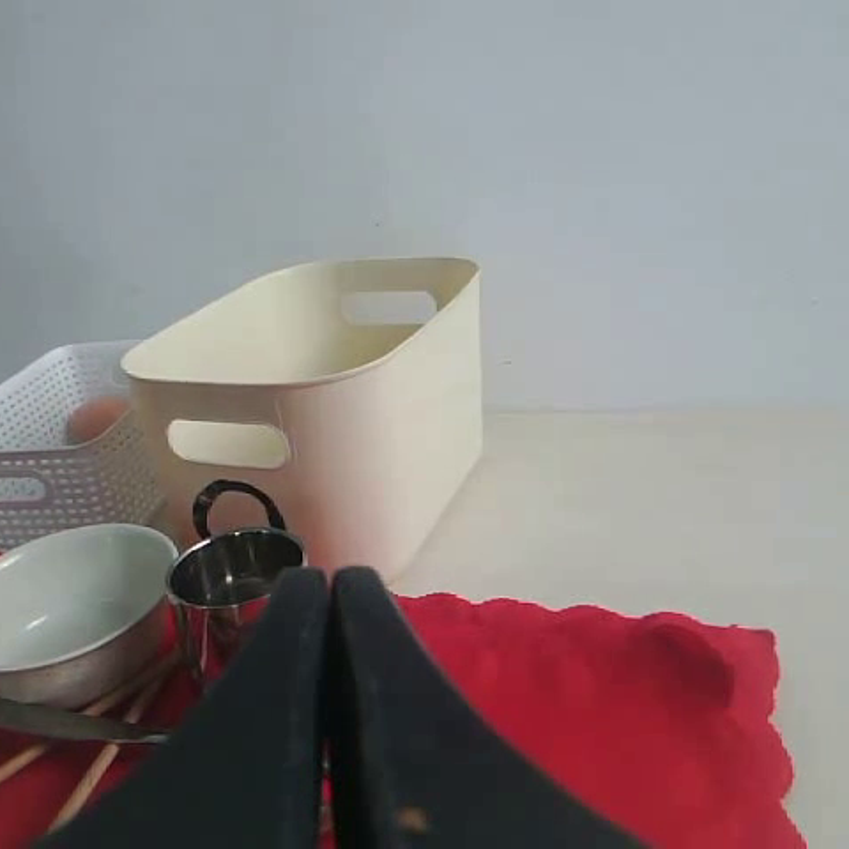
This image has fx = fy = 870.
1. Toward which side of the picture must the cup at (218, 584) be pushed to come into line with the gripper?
right
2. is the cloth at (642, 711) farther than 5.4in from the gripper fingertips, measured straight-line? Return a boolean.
true
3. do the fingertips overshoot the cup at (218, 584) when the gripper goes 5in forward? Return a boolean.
false
